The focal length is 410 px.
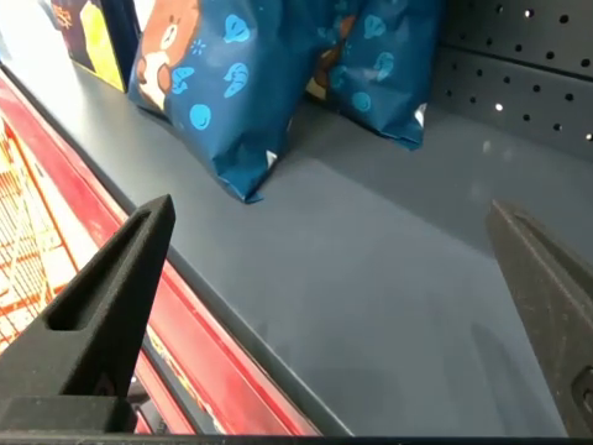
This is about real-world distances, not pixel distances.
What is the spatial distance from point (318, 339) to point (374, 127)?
21.1cm

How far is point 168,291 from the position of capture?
25.4 centimetres

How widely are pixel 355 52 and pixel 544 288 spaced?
268mm

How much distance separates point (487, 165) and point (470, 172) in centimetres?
2.0

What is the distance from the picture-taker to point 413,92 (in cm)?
33.4

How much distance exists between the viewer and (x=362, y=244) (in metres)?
0.250

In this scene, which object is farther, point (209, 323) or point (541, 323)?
point (209, 323)

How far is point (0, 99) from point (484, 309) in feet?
1.843

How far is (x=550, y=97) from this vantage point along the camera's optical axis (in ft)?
1.074

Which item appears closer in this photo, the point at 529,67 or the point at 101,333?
the point at 101,333

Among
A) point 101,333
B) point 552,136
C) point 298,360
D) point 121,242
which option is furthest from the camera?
point 552,136

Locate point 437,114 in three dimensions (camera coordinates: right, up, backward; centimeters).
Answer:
(13.6, 10.4, -38.8)

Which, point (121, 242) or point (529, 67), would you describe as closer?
point (121, 242)

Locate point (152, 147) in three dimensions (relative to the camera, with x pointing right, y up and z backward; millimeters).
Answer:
(-118, 61, -336)

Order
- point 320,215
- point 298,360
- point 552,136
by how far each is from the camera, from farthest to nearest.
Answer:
point 552,136 → point 320,215 → point 298,360

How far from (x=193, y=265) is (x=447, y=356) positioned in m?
0.144

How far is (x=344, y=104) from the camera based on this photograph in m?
0.355

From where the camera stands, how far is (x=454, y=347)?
0.194 metres

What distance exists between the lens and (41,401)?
0.202 feet

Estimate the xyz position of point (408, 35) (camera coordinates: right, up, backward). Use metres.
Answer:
(0.085, 0.142, -0.306)

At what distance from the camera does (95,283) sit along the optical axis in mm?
90

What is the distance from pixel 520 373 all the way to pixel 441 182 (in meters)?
0.154

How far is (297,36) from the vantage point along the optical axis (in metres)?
0.262
